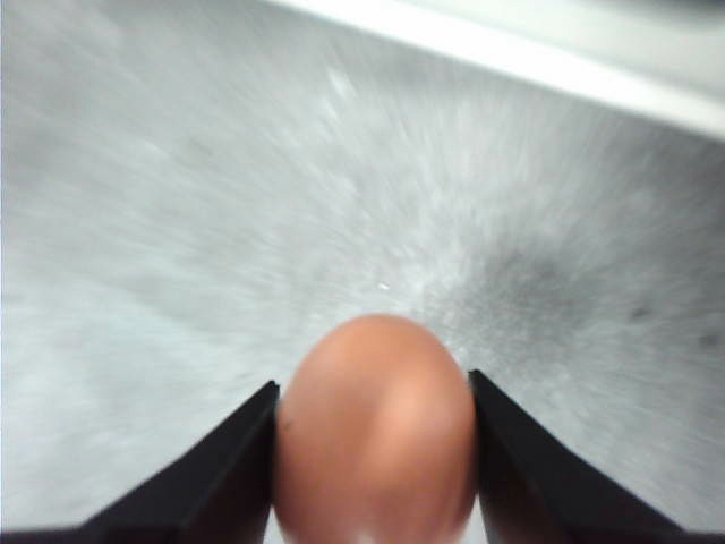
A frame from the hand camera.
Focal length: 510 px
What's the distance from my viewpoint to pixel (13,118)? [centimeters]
26.3
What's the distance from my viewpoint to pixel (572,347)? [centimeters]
19.1
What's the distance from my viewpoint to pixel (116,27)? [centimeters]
25.2
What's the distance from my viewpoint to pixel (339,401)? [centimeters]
9.1
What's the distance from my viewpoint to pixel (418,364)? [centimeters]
9.7
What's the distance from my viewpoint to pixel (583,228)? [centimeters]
19.3
